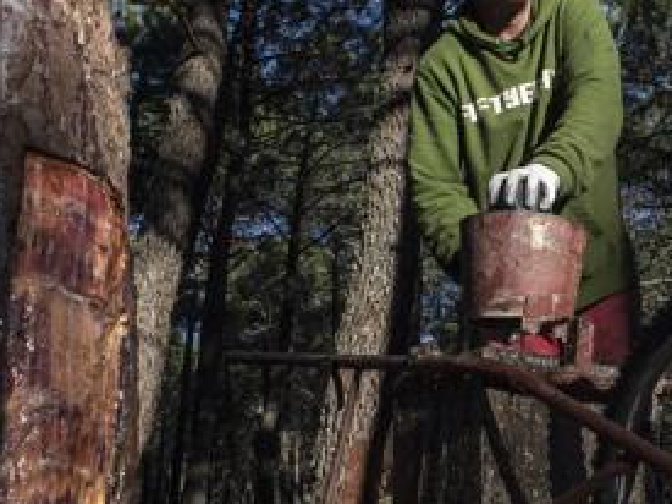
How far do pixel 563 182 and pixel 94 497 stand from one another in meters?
1.54

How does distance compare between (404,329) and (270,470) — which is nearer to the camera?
(404,329)

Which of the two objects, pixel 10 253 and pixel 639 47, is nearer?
pixel 10 253

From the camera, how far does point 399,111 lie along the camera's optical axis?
7.67 m

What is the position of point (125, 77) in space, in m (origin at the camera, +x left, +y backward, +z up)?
(0.39, -2.03, 0.33)

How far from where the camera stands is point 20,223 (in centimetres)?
177

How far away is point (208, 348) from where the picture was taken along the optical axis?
17.3m

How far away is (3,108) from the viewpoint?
71.5 inches

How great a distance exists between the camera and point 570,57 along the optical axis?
10.3 ft

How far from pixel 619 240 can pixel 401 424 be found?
0.90 m

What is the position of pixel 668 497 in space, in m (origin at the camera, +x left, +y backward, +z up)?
(-0.82, -2.45, -0.60)

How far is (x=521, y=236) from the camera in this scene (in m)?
2.55

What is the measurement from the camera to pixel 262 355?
2.87 metres

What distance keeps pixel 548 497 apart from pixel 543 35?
4.77 feet

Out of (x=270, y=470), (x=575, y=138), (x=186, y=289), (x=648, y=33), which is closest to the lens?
(x=575, y=138)

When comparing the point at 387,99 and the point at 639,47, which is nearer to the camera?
the point at 387,99

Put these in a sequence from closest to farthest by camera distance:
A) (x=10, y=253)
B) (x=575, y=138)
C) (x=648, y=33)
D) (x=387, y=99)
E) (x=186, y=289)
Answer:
1. (x=10, y=253)
2. (x=575, y=138)
3. (x=387, y=99)
4. (x=648, y=33)
5. (x=186, y=289)

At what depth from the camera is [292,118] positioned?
57.9 feet

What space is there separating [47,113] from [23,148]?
3.1 inches

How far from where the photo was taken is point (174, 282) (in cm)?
824

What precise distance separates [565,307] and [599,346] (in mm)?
579

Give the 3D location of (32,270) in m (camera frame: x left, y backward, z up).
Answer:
(0.48, -1.76, -0.03)

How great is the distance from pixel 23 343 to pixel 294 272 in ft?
63.1
